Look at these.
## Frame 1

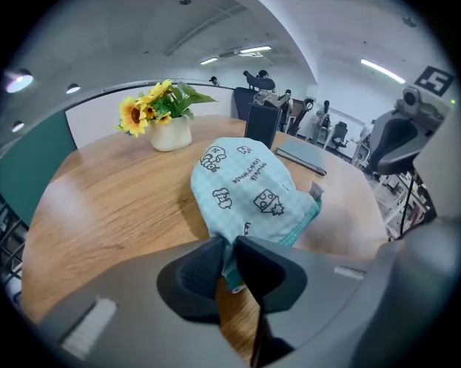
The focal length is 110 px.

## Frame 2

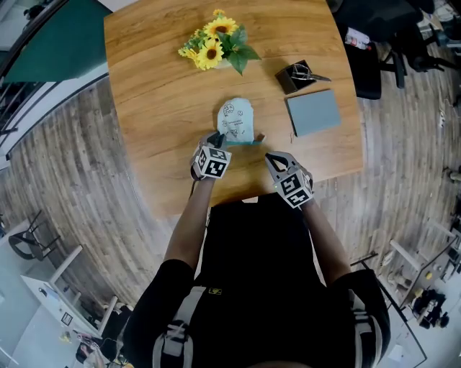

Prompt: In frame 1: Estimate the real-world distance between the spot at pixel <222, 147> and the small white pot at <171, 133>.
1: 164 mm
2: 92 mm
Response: 1

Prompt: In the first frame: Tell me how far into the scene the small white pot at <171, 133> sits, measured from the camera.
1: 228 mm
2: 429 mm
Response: 1

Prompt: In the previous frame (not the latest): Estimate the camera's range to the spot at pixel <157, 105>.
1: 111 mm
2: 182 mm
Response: 2

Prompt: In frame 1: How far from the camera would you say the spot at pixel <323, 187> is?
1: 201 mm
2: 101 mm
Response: 1

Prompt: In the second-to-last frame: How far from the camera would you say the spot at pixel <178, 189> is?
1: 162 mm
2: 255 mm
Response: 1

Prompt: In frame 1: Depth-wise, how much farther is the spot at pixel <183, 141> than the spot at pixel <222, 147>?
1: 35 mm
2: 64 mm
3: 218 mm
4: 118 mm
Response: 4

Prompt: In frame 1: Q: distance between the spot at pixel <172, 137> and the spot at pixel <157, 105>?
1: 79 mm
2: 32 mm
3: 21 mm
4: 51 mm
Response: 1

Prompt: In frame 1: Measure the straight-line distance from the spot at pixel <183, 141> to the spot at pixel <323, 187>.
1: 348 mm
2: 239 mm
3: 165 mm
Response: 1

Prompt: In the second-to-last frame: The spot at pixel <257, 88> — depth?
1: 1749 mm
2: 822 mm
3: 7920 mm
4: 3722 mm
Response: 2

